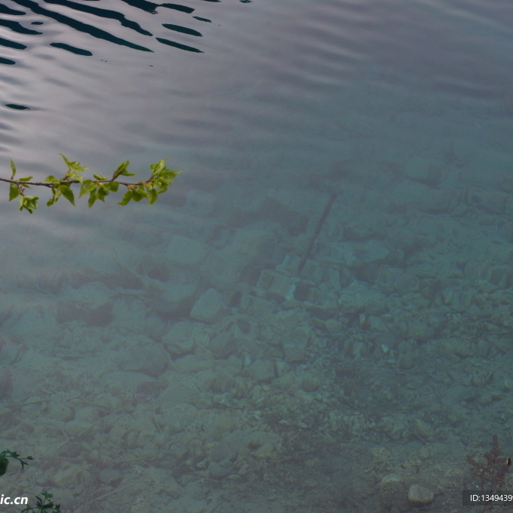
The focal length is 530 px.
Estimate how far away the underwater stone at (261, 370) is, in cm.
535.5
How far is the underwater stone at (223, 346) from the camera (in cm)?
552.3
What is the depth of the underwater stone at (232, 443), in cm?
478.5
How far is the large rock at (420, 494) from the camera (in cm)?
440.6
